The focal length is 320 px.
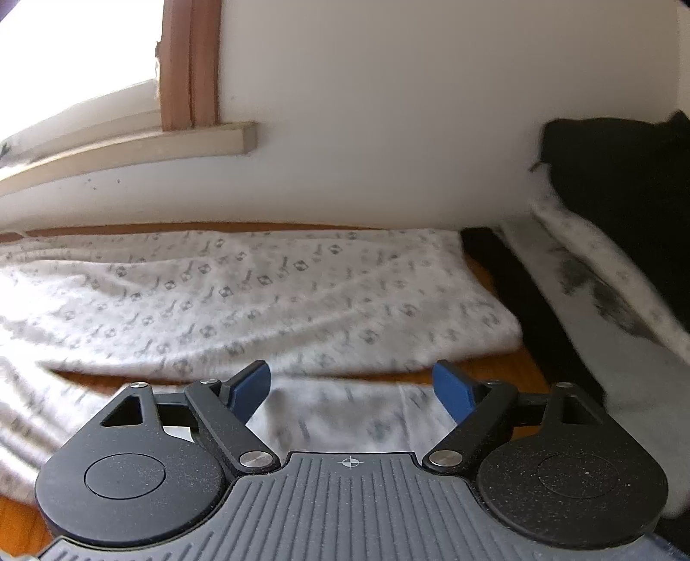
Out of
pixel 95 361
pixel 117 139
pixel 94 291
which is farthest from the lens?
pixel 117 139

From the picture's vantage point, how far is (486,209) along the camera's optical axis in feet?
1.029

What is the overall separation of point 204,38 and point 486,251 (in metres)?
0.338

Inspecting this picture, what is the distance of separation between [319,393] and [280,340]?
0.042 m

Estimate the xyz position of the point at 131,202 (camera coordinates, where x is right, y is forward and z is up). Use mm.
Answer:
(-263, 307, 104)

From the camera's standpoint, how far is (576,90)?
0.757 feet

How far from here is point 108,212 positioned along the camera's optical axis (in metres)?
0.312

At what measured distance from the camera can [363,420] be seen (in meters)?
0.140

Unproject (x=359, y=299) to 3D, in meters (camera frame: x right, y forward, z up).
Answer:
(0.004, 0.217, -0.006)

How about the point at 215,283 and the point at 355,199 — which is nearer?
the point at 215,283

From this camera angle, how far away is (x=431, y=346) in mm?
179

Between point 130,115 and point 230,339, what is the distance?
39.7 cm

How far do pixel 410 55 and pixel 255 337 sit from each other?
26.6 cm

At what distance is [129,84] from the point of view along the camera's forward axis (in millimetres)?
313

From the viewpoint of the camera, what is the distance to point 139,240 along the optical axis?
267 mm

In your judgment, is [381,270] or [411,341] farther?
[381,270]

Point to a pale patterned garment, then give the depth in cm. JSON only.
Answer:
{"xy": [259, 297], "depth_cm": 21.7}

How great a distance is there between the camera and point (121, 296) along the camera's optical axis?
0.204 meters
